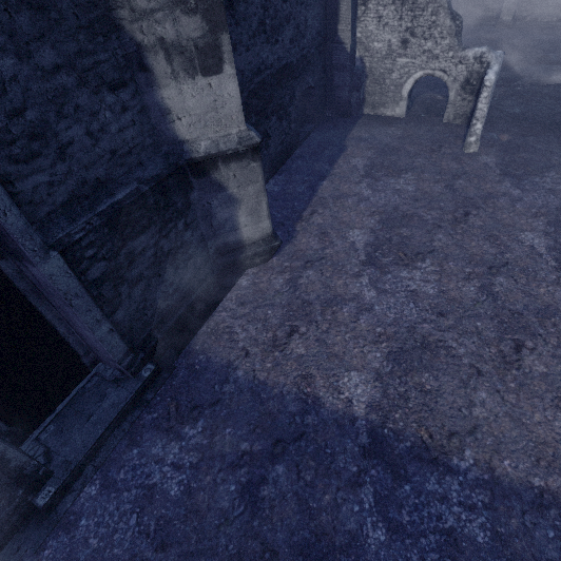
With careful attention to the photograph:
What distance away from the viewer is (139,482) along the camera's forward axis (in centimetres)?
425

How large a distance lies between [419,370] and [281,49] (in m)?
7.70

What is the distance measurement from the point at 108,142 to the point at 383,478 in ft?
16.8

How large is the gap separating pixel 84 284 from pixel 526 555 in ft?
17.8

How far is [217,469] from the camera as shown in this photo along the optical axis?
423cm

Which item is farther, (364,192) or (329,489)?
(364,192)

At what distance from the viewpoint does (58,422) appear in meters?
4.70

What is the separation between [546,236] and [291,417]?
5.93 meters

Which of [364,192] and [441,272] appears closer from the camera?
[441,272]

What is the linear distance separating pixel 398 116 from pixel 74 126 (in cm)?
1040

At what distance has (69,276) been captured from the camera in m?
3.88

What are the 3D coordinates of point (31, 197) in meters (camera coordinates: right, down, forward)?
(-2.55, -0.86, 3.54)

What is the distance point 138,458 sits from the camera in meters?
4.45

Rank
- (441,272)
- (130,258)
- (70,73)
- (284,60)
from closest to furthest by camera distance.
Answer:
(70,73) → (130,258) → (441,272) → (284,60)

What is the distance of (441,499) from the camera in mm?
3715

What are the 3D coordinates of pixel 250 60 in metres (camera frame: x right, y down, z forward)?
(-0.62, -4.62, 6.88)

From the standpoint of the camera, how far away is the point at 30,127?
3.36m

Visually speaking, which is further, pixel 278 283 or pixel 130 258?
pixel 278 283

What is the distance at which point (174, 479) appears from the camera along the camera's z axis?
4.22 meters

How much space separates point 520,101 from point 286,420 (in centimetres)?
1305

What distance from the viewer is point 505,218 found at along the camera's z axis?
6781 millimetres

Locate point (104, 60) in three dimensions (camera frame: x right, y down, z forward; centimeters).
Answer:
(-199, -251, 381)

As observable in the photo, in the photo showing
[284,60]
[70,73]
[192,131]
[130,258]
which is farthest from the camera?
[284,60]
